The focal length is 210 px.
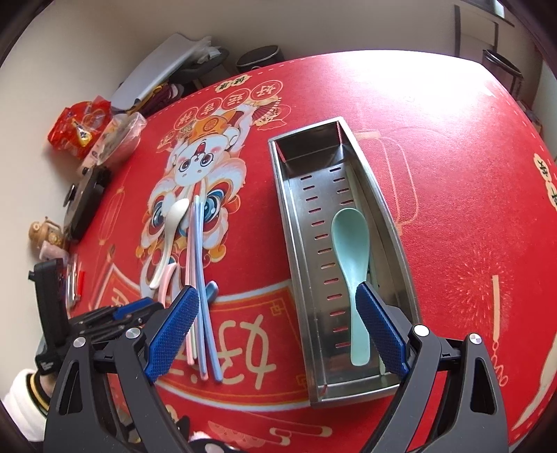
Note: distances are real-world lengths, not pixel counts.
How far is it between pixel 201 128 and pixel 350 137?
32.1 cm

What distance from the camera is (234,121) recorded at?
362 mm

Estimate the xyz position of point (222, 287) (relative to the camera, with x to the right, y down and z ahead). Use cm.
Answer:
(-6.1, 6.5, 24.0)

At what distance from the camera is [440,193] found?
0.620 feet

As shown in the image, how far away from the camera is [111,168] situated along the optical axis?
51.4 centimetres

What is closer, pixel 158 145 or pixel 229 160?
pixel 229 160

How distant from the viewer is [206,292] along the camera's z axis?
233 mm

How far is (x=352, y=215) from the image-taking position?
0.644ft

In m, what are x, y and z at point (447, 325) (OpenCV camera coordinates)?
(0.164, 0.089, 0.141)

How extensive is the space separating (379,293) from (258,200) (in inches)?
7.00

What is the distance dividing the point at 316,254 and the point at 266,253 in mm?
56

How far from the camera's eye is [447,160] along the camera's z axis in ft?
0.65

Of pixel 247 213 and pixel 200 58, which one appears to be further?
pixel 200 58

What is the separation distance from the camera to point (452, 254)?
6.41 inches

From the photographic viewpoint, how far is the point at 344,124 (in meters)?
0.22

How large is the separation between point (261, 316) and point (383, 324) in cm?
15.1

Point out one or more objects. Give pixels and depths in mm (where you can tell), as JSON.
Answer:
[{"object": "mint-green spoon", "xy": [350, 251], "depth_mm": 192}, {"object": "steel tray", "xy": [296, 223]}]

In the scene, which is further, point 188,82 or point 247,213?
point 188,82
